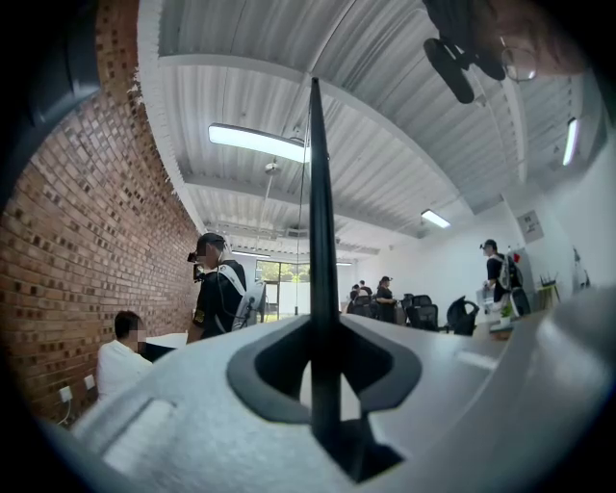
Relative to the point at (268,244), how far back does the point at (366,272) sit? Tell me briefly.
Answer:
Approximately 0.77 metres.
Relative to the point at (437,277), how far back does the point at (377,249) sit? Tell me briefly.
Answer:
Approximately 1.60 metres.
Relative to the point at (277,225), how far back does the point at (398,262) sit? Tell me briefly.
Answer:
Approximately 0.68 metres.
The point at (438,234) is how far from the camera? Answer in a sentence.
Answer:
Its depth is about 2.85 metres.
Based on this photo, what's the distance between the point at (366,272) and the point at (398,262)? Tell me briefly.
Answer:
approx 1.11 metres
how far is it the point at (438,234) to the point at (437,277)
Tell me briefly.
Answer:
approx 1.04 metres
